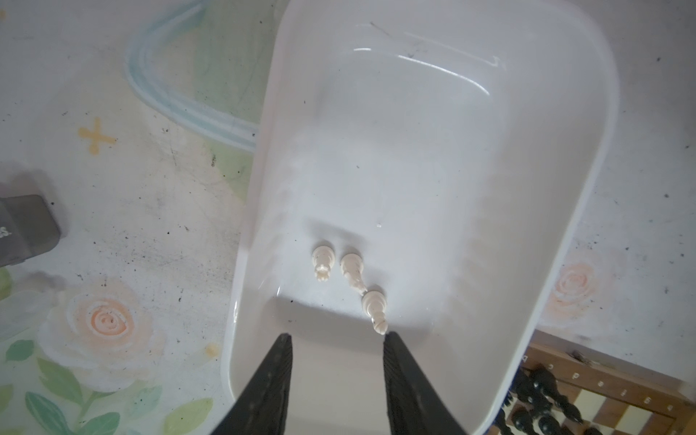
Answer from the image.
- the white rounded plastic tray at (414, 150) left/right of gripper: right
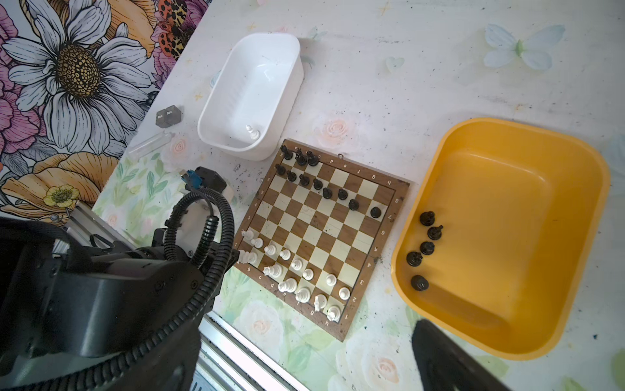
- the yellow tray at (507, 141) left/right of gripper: right
